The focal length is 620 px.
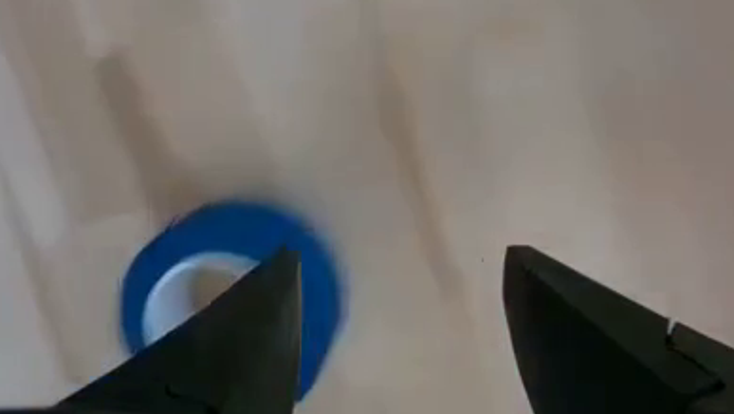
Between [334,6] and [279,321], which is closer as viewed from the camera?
[279,321]

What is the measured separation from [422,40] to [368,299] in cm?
7.9

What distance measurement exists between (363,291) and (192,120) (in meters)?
0.073

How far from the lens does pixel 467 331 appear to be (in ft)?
0.618

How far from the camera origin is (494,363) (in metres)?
0.190

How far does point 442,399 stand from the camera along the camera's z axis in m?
0.197

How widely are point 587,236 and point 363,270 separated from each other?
6.5 cm

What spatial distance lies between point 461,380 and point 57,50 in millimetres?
163

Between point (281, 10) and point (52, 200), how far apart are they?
10.3cm

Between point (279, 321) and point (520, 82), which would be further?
point (520, 82)

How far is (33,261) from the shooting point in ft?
0.697

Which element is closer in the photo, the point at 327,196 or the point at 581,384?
the point at 581,384

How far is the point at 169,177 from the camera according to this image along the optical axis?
19.2cm

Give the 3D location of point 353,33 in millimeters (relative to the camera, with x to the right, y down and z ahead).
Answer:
(-4, -48, 169)

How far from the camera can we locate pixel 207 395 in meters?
0.061

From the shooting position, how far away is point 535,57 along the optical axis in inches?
6.39

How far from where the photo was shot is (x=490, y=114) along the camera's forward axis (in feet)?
0.554

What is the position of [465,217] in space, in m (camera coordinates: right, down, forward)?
(0.028, 0.003, 0.178)

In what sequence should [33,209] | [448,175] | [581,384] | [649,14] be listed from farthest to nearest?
[33,209]
[448,175]
[649,14]
[581,384]

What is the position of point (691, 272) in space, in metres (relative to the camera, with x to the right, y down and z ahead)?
(0.089, 0.018, 0.171)

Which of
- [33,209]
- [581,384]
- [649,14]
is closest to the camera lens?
[581,384]

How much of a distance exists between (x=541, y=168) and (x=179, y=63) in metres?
0.109

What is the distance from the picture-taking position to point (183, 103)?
0.184m
